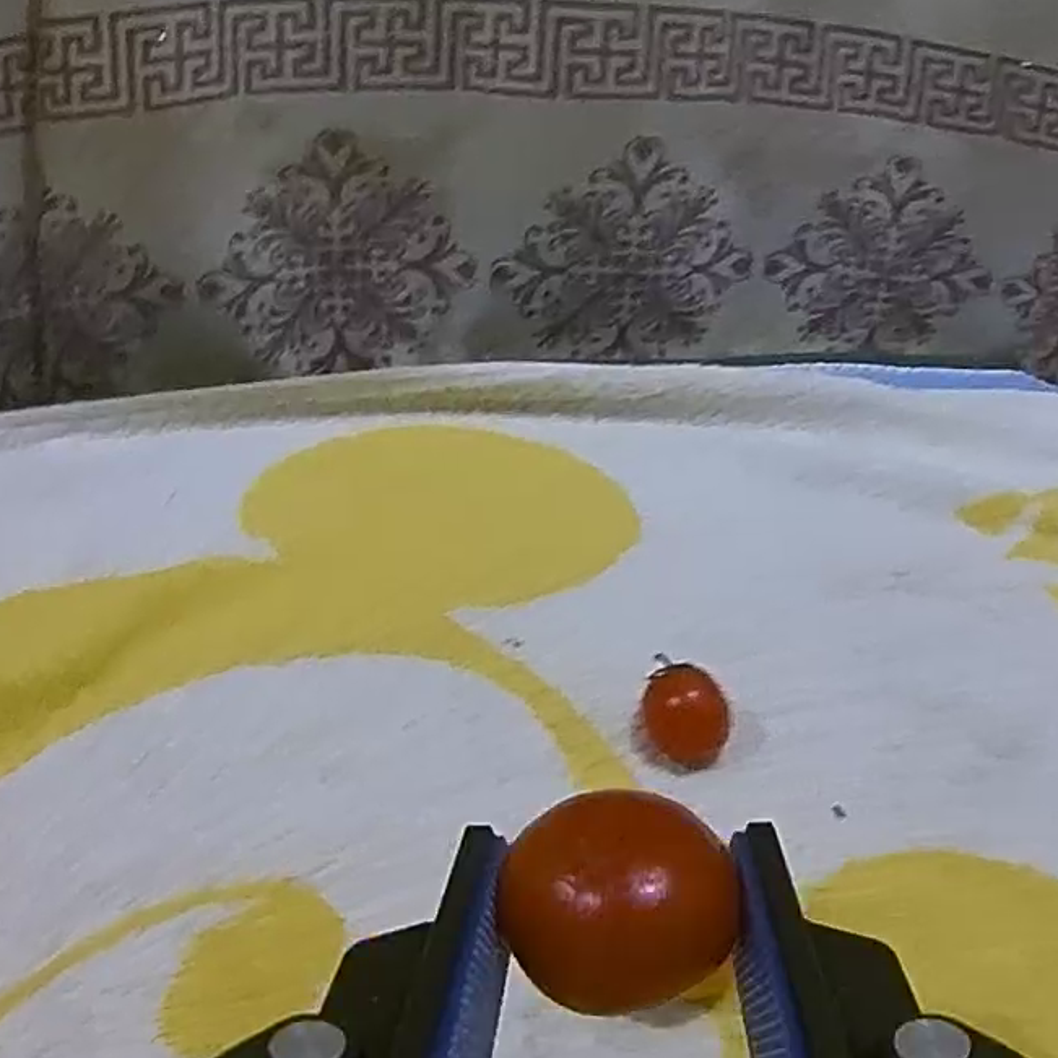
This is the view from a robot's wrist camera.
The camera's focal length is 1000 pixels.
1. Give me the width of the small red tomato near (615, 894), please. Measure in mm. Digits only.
27
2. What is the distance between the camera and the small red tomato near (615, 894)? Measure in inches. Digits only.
4.1
